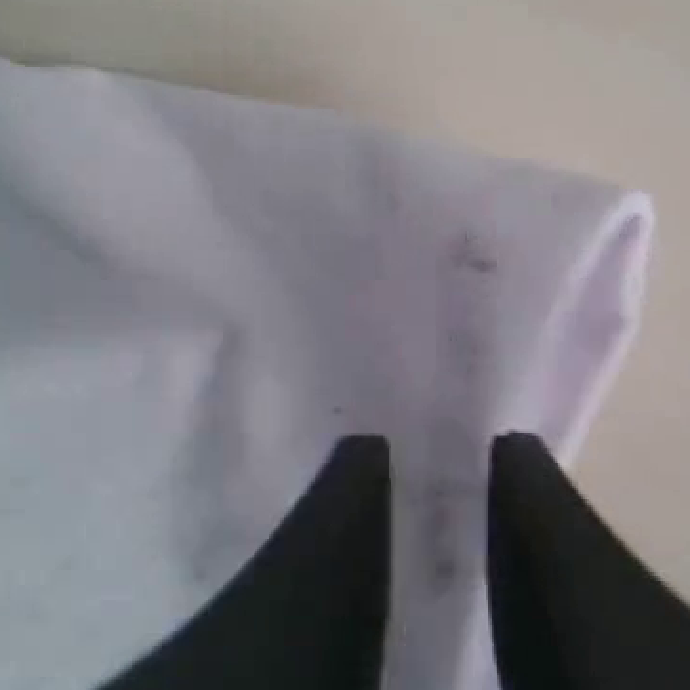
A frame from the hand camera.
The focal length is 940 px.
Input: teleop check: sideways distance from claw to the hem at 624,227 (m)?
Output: right 0.036 m
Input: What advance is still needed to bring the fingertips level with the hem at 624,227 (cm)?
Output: 6.8 cm
